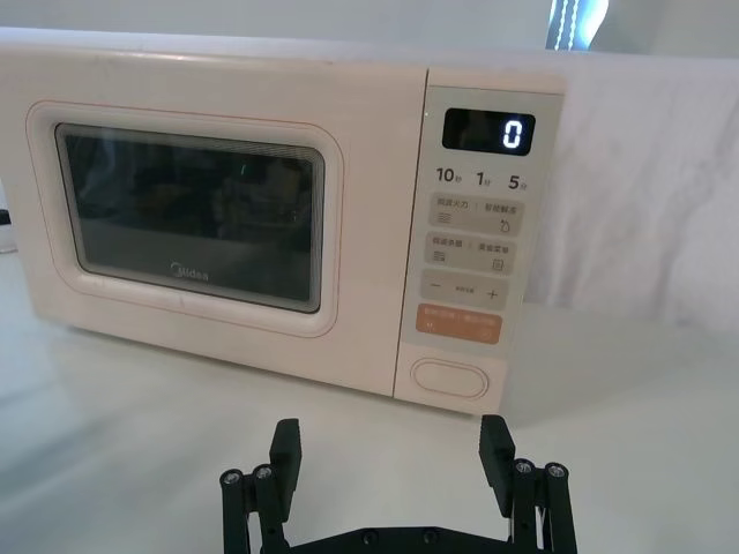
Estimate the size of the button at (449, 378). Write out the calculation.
Actual size ≈ 5.6 cm
Opposite edges: (411, 371), (487, 385)
Size in pixels = √((487 - 411)² + (385 - 371)²) = 77 px
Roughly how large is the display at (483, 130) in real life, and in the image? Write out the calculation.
Actual size ≈ 5.3 cm
Opposite edges: (443, 127), (533, 135)
Size in pixels = √((533 - 443)² + (135 - 127)²) = 90 px
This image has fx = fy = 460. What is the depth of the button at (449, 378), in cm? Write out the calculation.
Distance = focal length · actual size / size in pixels = 460 · 5.6 / 77 = 33.5 cm
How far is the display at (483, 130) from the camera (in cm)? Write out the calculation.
Distance = focal length · actual size / size in pixels = 460 · 5.3 / 90 = 27.1 cm
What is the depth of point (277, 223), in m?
0.33
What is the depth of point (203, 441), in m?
0.32
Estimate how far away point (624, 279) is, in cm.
61.8
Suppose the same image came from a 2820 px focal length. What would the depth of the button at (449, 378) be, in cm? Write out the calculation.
Distance = focal length · actual size / size in pixels = 2820 · 5.6 / 77 = 205.1 cm
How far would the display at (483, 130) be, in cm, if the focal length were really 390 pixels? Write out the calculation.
Distance = focal length · actual size / size in pixels = 390 · 5.3 / 90 = 23.0 cm
